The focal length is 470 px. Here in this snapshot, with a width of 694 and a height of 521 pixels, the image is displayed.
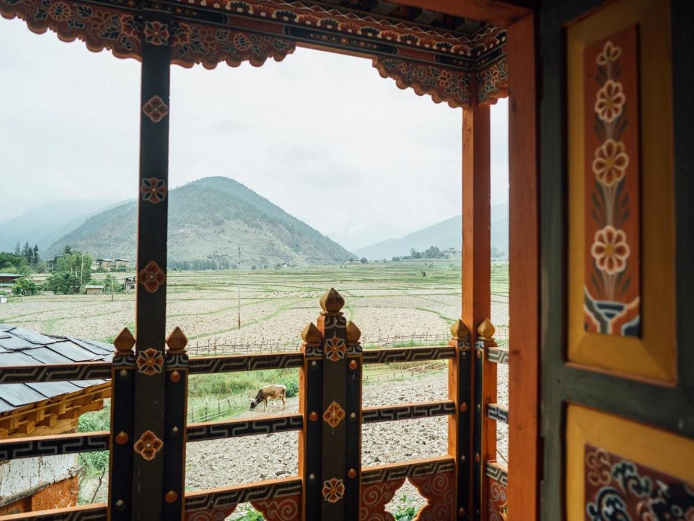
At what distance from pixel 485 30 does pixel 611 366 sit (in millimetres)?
2627

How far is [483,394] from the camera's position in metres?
2.93

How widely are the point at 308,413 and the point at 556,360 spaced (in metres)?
1.75

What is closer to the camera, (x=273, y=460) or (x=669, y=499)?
(x=669, y=499)

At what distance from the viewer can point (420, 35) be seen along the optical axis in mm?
2986

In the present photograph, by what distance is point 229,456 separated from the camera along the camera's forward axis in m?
3.77

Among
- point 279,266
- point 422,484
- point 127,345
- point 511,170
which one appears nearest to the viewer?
point 511,170

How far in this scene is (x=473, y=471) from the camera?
2974mm

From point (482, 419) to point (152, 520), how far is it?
1.91m

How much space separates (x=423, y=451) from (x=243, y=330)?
1.86 m

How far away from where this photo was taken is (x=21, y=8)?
92.8 inches

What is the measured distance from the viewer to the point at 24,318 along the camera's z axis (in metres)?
3.36

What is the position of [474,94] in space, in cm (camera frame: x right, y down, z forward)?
(85, -111, 317)

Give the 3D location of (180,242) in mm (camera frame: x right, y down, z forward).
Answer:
(-1294, -137, 3688)

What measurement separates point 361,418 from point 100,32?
2.49 metres

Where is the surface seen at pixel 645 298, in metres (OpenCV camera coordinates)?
(0.58, 0.07, 0.92)

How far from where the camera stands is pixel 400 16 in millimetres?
2936

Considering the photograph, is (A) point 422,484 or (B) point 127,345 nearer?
(B) point 127,345

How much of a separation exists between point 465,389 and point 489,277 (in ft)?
2.46

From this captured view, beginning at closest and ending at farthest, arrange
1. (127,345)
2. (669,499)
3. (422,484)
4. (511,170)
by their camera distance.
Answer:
(669,499)
(511,170)
(127,345)
(422,484)

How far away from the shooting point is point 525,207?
1220mm

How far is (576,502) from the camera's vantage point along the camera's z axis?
1063 mm

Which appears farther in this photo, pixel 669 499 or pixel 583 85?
pixel 583 85
